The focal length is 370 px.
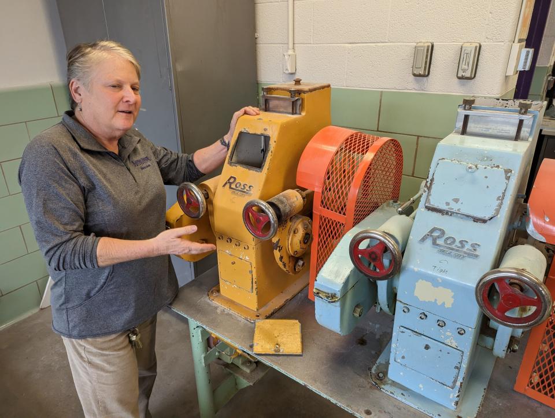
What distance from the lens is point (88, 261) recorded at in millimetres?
1053

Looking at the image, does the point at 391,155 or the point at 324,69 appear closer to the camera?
the point at 391,155

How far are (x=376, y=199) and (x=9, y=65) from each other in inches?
88.9

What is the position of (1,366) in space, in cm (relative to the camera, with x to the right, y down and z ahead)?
(-163, 93, 221)

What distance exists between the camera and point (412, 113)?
181 cm

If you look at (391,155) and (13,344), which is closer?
(391,155)

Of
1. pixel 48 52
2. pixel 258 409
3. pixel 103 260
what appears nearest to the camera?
pixel 103 260

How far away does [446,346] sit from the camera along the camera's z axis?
0.90 meters

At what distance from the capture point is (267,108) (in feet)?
4.31

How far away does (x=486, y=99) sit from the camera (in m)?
1.04

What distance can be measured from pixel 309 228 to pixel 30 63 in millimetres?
2121

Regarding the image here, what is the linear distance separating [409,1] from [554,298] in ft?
4.48

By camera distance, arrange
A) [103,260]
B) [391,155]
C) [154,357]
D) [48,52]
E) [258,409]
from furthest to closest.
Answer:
[48,52], [258,409], [154,357], [391,155], [103,260]

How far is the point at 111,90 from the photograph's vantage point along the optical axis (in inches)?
45.4

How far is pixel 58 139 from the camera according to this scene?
3.59ft

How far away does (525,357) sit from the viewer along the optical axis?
100cm

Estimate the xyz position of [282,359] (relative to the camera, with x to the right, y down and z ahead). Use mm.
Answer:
(15, 462, 1149)

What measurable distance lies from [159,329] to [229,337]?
1470mm

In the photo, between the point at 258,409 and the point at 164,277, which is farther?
the point at 258,409

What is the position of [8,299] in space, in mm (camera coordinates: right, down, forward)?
(-1779, 596, 2473)

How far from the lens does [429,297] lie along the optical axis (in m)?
0.88

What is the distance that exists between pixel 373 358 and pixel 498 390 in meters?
0.34

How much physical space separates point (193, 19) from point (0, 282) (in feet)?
6.66
